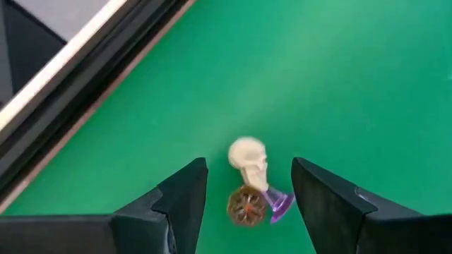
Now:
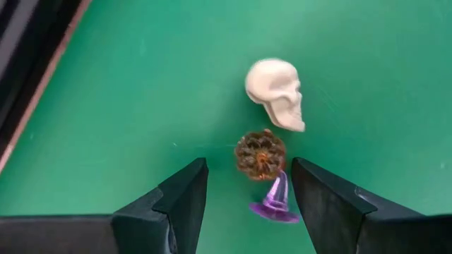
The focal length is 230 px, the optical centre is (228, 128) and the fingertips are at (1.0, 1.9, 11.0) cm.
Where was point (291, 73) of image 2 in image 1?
[260, 149]
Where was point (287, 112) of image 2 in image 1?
[257, 176]
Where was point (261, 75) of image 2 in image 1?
[239, 149]
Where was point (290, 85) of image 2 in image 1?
[259, 157]
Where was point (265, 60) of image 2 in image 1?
[243, 137]
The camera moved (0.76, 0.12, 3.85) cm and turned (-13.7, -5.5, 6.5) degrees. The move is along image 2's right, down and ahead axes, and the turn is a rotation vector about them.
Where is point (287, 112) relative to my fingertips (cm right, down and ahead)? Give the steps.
Same point in image 1: (257, 176)
Lens distortion: small
Corrected for the turn = (257, 176) rotated by (13.7, 5.5, -6.5) degrees = (281, 116)
Disparity in x = 281 - 287 = -6 px, too small to triangulate
Estimated depth ≈ 9.3 cm
Right of the camera = (x - centre x) × depth / focal length = (287 - 228) × 9.3 / 230 = 2.4 cm
Down from the camera = (y - centre y) × depth / focal length = (112 - 128) × 9.3 / 230 = -0.6 cm
From the fingertips = (right, down, depth) - fingertips = (2.4, -0.6, 9.3) - (1.0, 1.9, 11.0) = (1.4, -2.5, -1.7) cm
Between the fingers? no
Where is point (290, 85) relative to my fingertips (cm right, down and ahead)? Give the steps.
Same point in image 1: (259, 157)
Lens distortion: small, but the shift is too small to rely on once the turn is undone
Estimated depth ≈ 9.2 cm
Right of the camera = (x - centre x) × depth / focal length = (290 - 228) × 9.2 / 230 = 2.5 cm
Down from the camera = (y - centre y) × depth / focal length = (85 - 128) × 9.2 / 230 = -1.7 cm
From the fingertips = (right, down, depth) - fingertips = (2.5, -1.7, 9.2) - (1.0, 1.9, 11.0) = (1.5, -3.6, -1.8) cm
Between the fingers? no
